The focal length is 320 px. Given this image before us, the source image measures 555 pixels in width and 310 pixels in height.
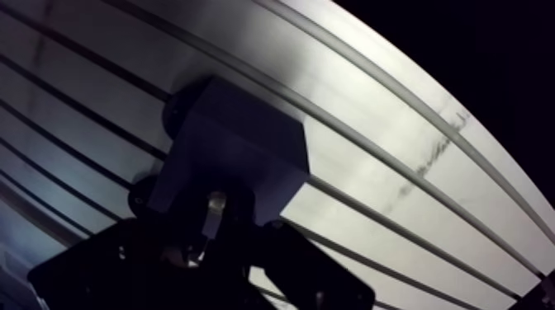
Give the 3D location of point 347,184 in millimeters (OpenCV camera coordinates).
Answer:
(60, 17, 257)

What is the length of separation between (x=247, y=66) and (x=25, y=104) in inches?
8.97

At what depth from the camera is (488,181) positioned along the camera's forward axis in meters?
0.25

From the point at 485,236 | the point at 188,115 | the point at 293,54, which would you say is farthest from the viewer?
the point at 485,236

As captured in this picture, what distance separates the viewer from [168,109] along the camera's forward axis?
0.22m

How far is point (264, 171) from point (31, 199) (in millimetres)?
319

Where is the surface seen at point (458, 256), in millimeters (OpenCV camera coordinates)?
(203, 103, 295)

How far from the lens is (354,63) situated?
0.21 metres

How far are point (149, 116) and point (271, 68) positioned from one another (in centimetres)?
10.4

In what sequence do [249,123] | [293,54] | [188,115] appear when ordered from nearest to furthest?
[188,115], [249,123], [293,54]

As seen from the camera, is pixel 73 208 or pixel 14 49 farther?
pixel 73 208

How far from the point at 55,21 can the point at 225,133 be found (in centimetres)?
19.3

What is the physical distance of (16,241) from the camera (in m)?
0.33

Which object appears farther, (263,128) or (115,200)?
(115,200)

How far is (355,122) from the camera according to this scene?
23.1 centimetres

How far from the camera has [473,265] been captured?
0.30 meters

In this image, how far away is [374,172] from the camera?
0.25 m

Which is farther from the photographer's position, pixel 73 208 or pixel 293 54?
pixel 73 208

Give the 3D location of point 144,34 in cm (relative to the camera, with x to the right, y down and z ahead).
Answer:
(-9.5, -9.6, 20.6)

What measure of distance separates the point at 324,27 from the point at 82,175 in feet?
0.85

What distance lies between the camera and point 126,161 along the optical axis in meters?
0.26

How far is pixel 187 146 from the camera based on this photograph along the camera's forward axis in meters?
0.17

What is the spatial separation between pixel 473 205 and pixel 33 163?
46.1 centimetres
